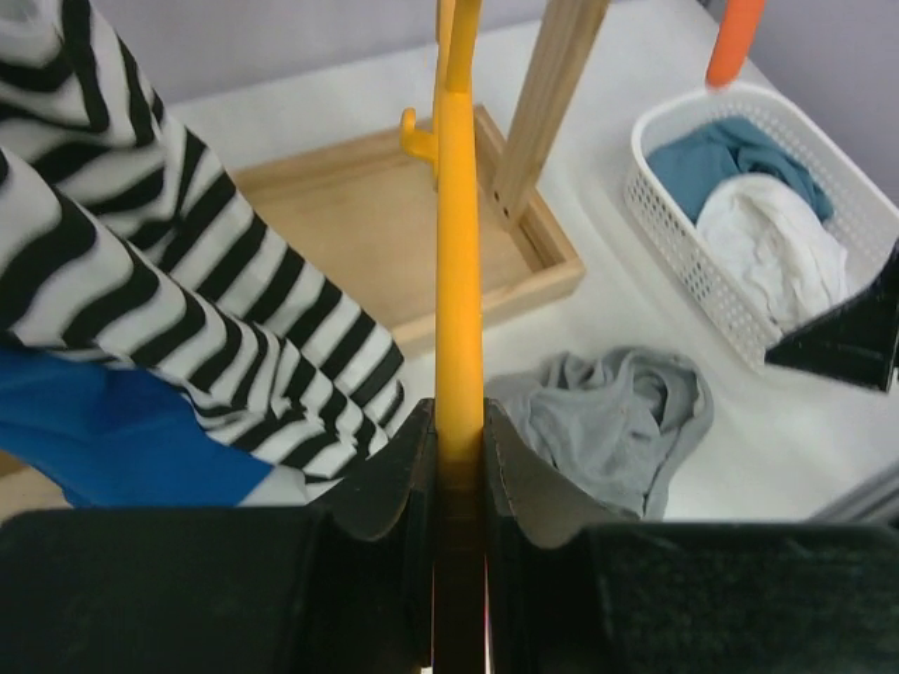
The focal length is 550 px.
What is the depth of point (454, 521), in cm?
10.9
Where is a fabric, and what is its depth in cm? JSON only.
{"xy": [615, 420], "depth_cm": 46.1}
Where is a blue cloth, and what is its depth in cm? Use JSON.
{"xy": [725, 148], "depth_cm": 65.3}
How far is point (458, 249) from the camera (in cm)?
13.3
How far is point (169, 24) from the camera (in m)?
0.564
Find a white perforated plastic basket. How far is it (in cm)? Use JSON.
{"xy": [863, 223], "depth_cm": 62.5}
